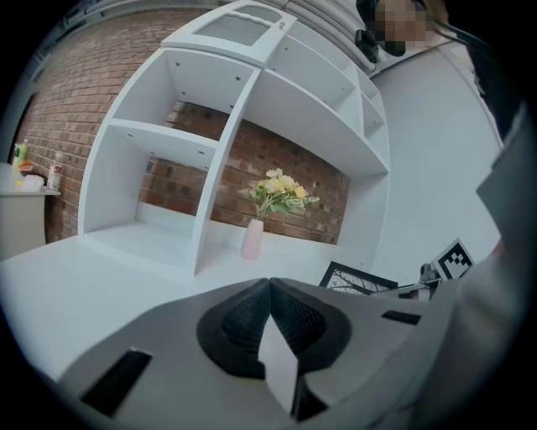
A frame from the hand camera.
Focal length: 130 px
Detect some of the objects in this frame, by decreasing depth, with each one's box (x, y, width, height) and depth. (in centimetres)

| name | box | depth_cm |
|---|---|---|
| yellow flower bouquet | [239, 169, 81, 52] | 37.1 |
| pink vase | [241, 219, 22, 41] | 36.7 |

